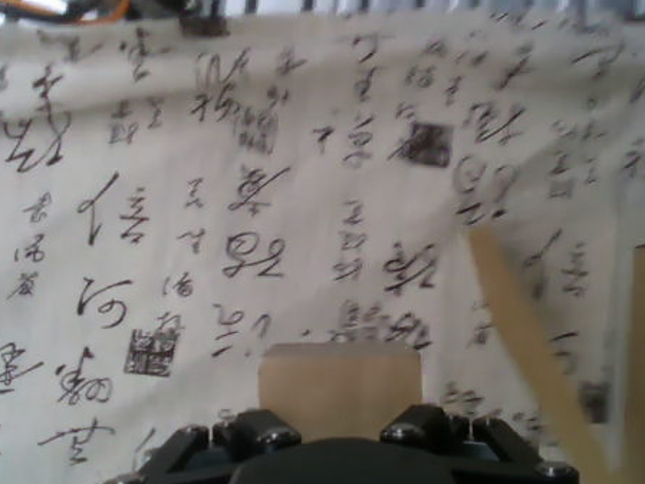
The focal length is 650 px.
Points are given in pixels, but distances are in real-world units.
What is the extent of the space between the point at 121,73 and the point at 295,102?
10.8cm

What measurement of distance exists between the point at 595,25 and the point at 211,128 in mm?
249

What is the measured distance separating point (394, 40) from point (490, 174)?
0.104 metres

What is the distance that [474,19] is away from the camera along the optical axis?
16.00 inches

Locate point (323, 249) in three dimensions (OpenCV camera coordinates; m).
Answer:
(0.001, 0.004, 0.393)

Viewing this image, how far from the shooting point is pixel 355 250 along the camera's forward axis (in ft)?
1.289

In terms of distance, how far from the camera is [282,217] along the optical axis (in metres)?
0.396

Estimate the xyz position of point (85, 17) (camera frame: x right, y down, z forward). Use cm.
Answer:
(-14.5, -13.7, 40.5)

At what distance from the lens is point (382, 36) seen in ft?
1.337

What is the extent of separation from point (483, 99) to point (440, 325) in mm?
143

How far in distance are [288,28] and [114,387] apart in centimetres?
24.1

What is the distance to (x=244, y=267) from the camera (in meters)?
0.392

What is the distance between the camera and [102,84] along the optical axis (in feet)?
1.337

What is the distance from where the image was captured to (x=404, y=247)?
0.392m

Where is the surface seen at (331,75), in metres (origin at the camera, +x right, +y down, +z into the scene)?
(0.005, -0.104, 0.406)

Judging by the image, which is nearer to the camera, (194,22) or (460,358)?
(460,358)

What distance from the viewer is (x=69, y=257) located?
395 mm

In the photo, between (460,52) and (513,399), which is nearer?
(513,399)

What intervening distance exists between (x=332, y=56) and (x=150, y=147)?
0.126 m

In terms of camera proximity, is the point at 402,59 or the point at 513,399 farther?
the point at 402,59

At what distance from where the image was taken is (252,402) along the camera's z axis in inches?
15.12
